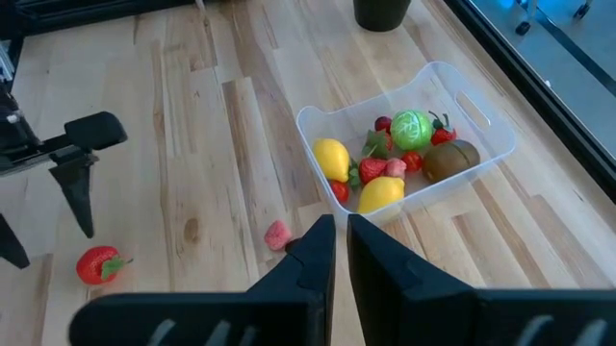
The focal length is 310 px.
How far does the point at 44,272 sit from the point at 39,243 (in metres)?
0.038

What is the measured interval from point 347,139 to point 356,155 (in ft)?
0.087

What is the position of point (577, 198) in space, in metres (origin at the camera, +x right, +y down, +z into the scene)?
(0.307, 0.028, 0.359)

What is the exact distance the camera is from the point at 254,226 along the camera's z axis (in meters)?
0.358

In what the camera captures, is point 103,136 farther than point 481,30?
No

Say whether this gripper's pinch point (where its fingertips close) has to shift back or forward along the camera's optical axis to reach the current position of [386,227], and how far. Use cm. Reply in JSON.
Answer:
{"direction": "forward", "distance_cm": 24.2}

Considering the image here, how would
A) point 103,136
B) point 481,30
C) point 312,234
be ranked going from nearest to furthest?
point 312,234 → point 103,136 → point 481,30

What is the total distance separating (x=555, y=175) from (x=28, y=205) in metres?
0.646

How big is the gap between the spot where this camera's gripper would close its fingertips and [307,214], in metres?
0.256

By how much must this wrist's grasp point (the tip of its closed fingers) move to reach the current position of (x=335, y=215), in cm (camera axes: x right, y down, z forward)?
(1.3, 2.8, 24.0)

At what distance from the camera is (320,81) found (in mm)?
468

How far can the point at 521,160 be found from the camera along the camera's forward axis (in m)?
0.387

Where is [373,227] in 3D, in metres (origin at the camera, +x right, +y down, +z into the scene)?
(0.018, 0.016, 0.093)

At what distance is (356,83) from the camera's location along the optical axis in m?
0.464

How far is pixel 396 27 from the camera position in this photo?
522 mm

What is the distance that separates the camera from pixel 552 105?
40.7cm

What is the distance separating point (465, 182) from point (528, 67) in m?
0.222

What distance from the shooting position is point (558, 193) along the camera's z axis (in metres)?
0.363

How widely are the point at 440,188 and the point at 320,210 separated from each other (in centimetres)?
13.4

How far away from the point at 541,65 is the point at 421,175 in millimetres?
1989

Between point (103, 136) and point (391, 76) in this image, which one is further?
point (391, 76)

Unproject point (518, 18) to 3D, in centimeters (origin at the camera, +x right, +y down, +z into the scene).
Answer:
(132.6, -101.0, 200.5)

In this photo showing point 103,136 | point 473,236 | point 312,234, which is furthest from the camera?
point 473,236

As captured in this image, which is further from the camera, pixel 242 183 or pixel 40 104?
pixel 40 104

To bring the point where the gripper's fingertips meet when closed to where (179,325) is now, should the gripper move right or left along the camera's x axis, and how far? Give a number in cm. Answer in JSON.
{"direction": "left", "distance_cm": 2.6}

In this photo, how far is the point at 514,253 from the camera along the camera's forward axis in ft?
1.087

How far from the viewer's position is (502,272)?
32.2 cm
